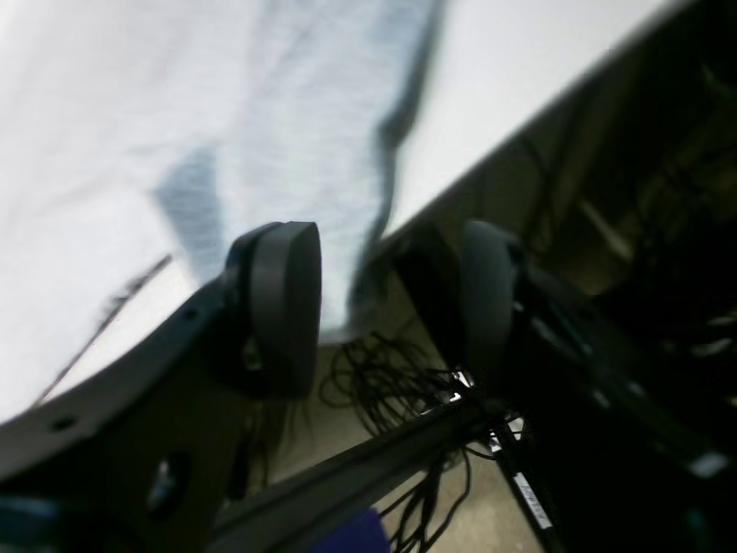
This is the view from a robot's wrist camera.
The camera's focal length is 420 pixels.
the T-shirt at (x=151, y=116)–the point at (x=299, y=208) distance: 7 inches
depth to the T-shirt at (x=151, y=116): 13 inches
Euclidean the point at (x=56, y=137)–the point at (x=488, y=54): 16 inches
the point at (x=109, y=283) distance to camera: 13 inches
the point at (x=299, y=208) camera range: 9 inches
